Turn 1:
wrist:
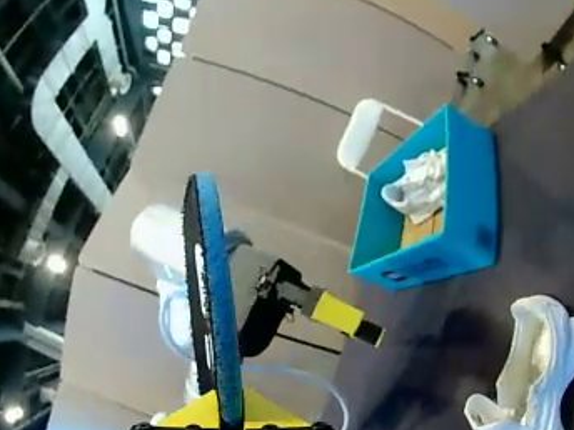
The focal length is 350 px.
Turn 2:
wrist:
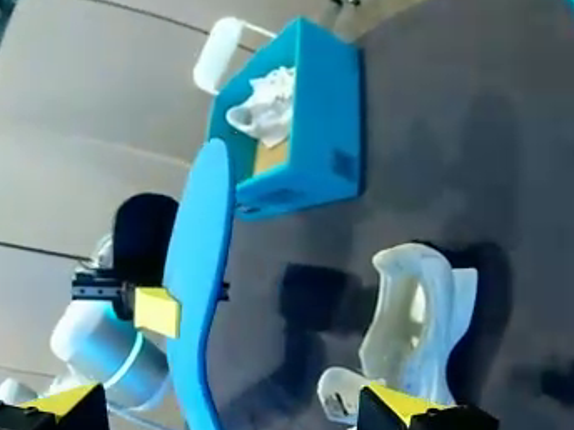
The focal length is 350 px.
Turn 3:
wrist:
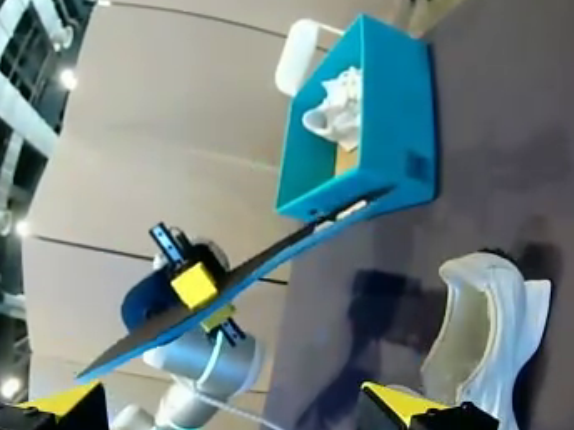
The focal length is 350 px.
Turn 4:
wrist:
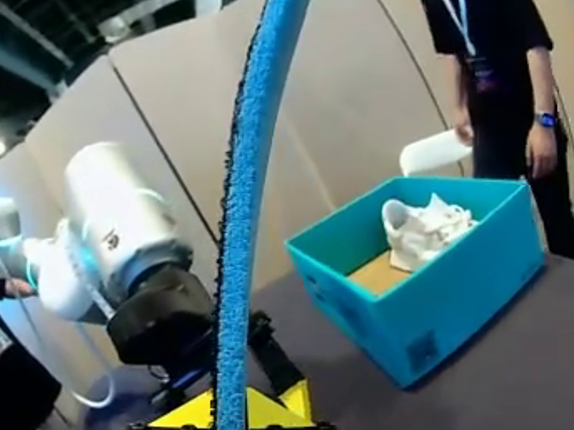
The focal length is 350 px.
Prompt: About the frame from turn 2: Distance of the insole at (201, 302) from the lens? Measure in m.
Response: approximately 0.17 metres

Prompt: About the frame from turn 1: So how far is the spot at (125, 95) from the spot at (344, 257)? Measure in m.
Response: approximately 5.64 metres

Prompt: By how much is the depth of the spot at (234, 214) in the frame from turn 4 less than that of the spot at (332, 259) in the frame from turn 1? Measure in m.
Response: 2.03 metres

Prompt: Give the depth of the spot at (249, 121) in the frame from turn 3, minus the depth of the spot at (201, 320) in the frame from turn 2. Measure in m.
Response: 1.81 metres

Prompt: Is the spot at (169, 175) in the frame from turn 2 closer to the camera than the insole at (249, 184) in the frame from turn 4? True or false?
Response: false

